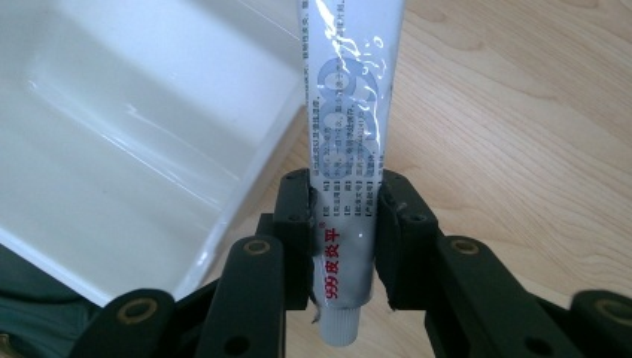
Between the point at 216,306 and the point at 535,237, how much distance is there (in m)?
0.270

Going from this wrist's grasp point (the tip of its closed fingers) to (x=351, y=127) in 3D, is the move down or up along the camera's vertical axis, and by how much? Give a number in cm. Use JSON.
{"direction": "up", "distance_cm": 2.0}

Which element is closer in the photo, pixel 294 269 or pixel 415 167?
pixel 294 269

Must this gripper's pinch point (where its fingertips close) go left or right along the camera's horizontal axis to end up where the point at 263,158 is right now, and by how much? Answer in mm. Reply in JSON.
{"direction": "left", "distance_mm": 50}

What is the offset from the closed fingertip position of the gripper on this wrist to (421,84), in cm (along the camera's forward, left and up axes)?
(12.5, -6.9, 7.6)

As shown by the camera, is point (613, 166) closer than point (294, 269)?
No

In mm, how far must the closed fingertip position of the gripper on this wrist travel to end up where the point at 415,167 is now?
152

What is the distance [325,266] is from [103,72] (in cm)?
26.3

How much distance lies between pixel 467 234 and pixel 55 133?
0.343 m

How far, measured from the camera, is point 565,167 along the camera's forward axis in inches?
9.36

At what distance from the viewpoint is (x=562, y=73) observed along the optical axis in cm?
22.8

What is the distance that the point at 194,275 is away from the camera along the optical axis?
10.95 inches

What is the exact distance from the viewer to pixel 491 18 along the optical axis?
22.7 cm

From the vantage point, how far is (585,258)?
24.7 cm

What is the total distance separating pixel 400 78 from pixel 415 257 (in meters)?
0.191

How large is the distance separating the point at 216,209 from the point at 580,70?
0.948 feet

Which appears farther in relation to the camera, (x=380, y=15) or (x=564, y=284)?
(x=564, y=284)

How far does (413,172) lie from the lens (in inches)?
9.77

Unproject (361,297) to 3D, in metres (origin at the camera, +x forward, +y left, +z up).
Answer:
(0.097, -0.014, -0.036)

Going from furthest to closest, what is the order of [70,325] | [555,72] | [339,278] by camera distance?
[70,325] → [555,72] → [339,278]

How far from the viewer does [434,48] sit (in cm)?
23.3

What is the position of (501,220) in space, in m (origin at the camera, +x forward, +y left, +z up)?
(0.248, -0.143, -0.032)

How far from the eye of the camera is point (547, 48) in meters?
0.227

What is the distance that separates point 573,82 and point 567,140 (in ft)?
0.135

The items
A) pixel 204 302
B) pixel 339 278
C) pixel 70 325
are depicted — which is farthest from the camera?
pixel 70 325

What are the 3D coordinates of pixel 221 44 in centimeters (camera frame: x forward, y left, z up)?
(24.6, 7.2, 10.3)

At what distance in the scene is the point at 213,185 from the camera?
0.264m
